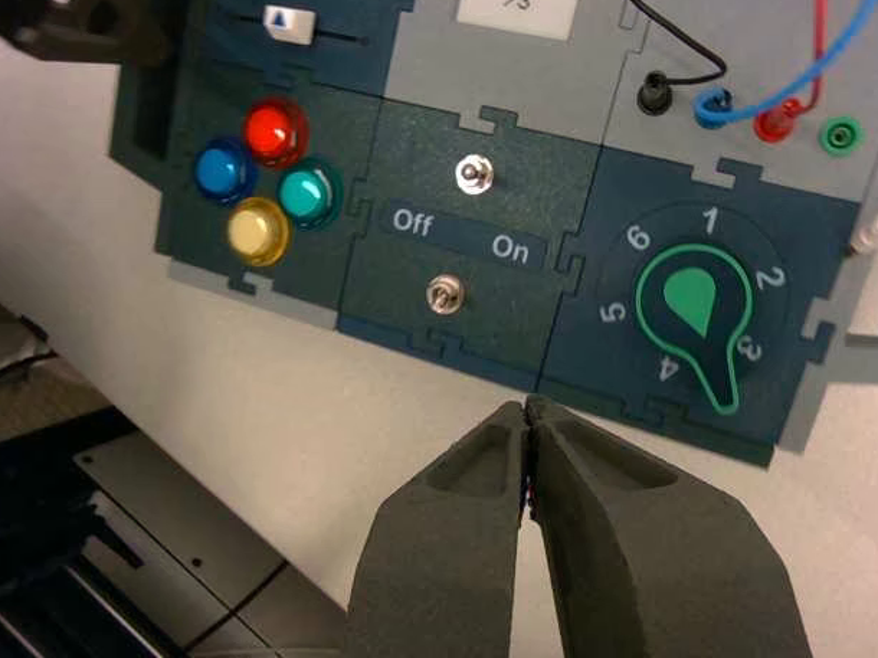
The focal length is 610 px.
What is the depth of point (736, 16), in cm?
22.9
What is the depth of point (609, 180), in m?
0.250
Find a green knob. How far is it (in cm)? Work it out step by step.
Pixel: (697, 305)
Edges: (638, 317), (743, 332)
Apparent span = sqrt((743 - 638)^2 + (332 - 317)^2) = 106 px
Physical span ≈ 3.8 cm
Distance from the camera = focal length * physical span / apparent span = 610 * 3.8 / 106 = 21.9 cm
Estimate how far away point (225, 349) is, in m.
0.416
